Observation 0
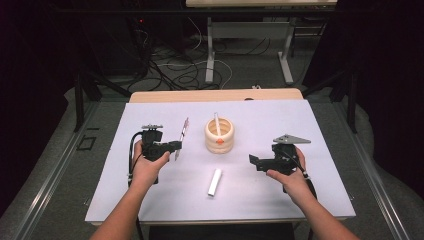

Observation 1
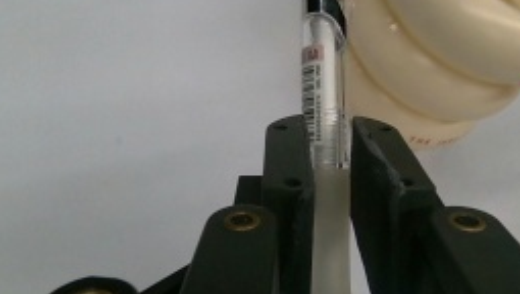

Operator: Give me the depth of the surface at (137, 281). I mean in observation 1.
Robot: Approximately 174 millimeters.
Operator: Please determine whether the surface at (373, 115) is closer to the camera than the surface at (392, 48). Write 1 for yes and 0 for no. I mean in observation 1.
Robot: 0
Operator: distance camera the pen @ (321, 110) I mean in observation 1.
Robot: Approximately 94 millimeters.
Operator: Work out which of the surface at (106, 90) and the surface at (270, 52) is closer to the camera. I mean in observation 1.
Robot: The surface at (106, 90).
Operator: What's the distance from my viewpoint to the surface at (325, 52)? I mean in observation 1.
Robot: Approximately 94 millimeters.
